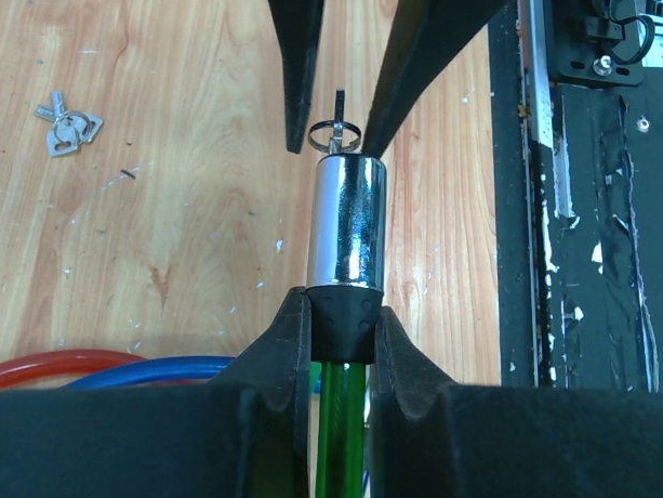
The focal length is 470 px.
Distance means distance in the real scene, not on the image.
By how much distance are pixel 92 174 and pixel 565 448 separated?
0.304 metres

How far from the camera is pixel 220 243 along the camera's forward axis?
0.280m

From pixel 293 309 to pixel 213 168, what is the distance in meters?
0.194

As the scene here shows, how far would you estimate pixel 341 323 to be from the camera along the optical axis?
4.64 inches

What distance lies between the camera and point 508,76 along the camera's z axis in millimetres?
337

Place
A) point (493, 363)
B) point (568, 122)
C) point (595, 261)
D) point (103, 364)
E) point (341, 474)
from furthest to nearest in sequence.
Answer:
point (568, 122) → point (595, 261) → point (493, 363) → point (103, 364) → point (341, 474)

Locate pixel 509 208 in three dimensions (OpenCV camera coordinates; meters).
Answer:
(0.119, -0.027, 0.307)

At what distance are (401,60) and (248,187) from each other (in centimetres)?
18.7

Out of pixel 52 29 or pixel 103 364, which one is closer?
pixel 103 364

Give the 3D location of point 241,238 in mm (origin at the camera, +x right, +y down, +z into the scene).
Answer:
(-53, -6, 282)

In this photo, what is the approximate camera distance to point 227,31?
31.8cm

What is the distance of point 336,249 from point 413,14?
2.40 inches

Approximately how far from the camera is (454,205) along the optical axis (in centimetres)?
29.9

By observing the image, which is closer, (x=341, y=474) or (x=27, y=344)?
(x=341, y=474)

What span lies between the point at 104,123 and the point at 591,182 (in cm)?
32.0

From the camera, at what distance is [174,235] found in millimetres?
279

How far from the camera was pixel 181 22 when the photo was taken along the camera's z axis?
12.47 inches

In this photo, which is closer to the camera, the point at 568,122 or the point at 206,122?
the point at 206,122

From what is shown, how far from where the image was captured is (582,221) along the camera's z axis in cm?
30.4

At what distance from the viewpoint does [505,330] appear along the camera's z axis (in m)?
0.283

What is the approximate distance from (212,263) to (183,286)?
0.068 feet

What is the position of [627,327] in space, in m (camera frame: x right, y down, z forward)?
(0.188, 0.050, 0.286)

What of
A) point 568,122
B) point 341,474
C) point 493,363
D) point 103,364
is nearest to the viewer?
point 341,474
